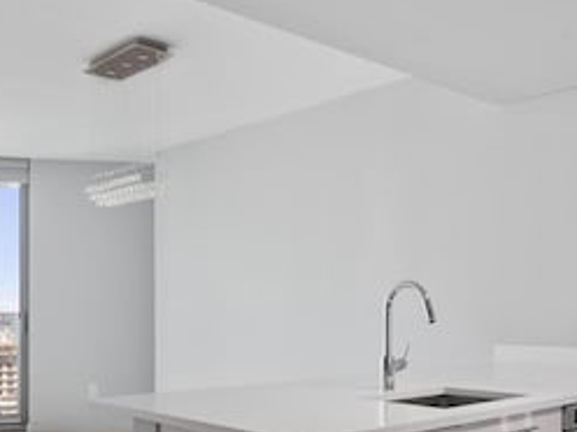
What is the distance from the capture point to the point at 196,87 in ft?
16.3

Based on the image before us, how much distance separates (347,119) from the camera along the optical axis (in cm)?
515

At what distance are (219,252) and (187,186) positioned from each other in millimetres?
745

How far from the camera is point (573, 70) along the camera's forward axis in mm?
3590

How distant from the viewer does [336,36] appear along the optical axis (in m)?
3.15

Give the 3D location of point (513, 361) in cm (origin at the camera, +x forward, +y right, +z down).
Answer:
(388, 116, 75)

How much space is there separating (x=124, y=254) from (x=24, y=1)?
14.1ft

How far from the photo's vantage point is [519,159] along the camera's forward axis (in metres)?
4.08

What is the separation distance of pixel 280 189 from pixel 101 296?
8.97 feet

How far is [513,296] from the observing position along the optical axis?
4.03m

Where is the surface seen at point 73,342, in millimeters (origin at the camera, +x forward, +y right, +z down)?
(7370, -2054, 1230)

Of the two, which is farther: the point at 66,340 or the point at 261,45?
the point at 66,340

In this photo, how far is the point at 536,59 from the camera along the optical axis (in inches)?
135

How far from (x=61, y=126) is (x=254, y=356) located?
2.30 meters

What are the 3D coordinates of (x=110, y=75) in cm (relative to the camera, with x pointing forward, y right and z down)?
(461, -102, -79)

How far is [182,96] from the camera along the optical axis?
5.19 metres

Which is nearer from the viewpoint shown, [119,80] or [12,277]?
[119,80]

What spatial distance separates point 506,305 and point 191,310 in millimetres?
3168

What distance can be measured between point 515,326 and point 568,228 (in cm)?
58

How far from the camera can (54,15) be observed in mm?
3741
